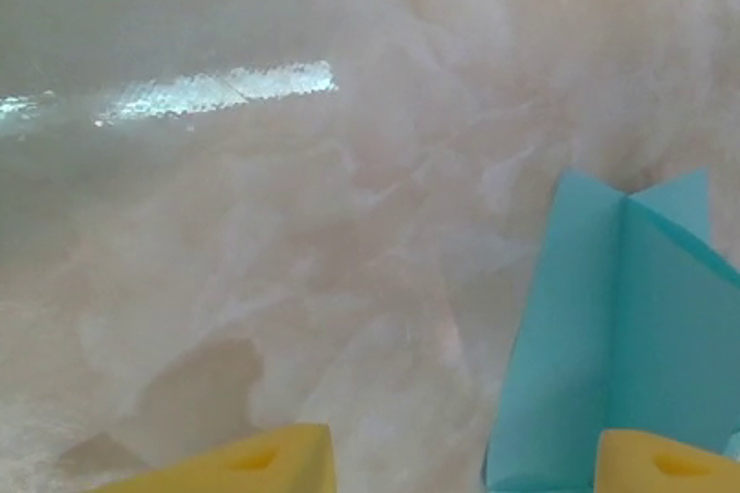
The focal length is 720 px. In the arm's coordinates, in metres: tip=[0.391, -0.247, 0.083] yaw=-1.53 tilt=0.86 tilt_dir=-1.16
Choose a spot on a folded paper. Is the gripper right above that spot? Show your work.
Folded paper: pixel (638, 303)
Where the gripper would land: (212, 335)
Error right in the image: about 0.131 m
Error up in the image: about -0.020 m (as if seen from straight overhead; perspective puts the point's pixel above the landing spot)
Image right, in the arm's axes = (cos(yaw), sin(yaw)) = (cos(-1.53), sin(-1.53)) = (0.041, -0.999)
Image up, in the arm's axes = (-sin(yaw), cos(yaw)) = (0.999, 0.041)
Move = error right * image right + error up * image up = 0.131 * (0.041, -0.999) + (-0.020) * (0.999, 0.041) = (-0.015, -0.132) m
New position = tip + move = (0.391, -0.247) + (-0.015, -0.132) = (0.376, -0.379) m
Length of the move = sqrt((-0.015)^2 + (-0.132)^2) = 0.133 m
Lined up (within 0.02 m)? 0.133 >= 0.02, so no
